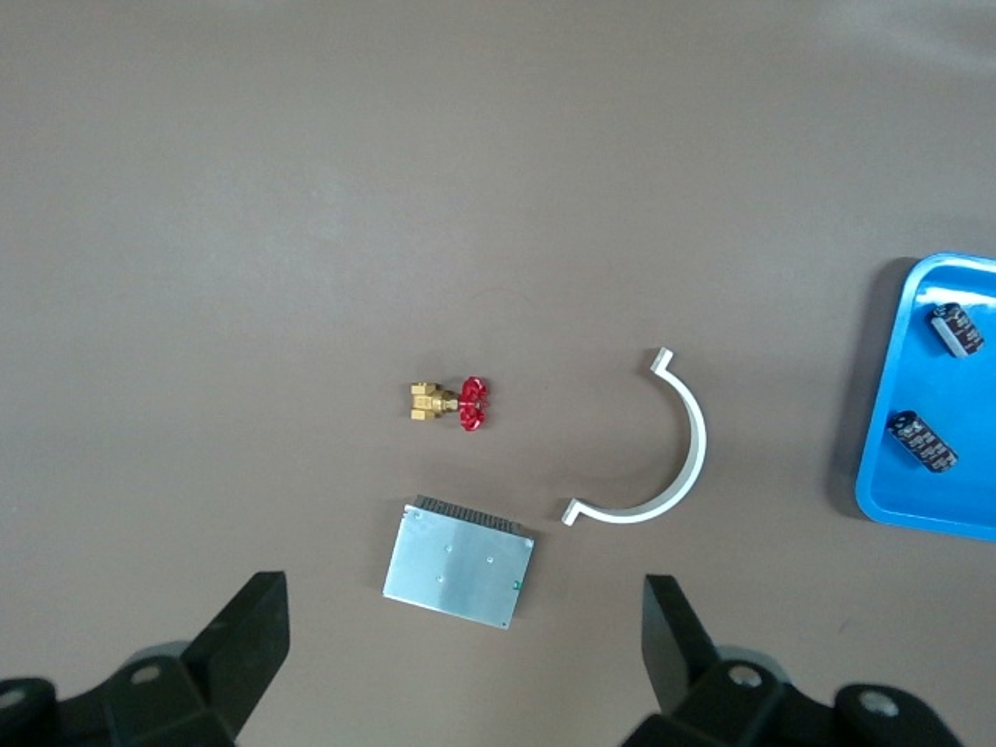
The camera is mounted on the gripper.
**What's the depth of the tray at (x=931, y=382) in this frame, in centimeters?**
Approximately 59.3 cm.

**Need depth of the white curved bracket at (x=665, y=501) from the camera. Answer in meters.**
About 0.593 m from the camera.

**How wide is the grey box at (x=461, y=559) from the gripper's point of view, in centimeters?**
The grey box at (x=461, y=559): about 13.0 cm.

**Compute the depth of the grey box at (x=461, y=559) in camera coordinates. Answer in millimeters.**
Roughly 591 mm from the viewpoint.

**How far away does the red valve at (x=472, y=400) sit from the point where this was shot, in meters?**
The red valve at (x=472, y=400) sits about 0.567 m away.

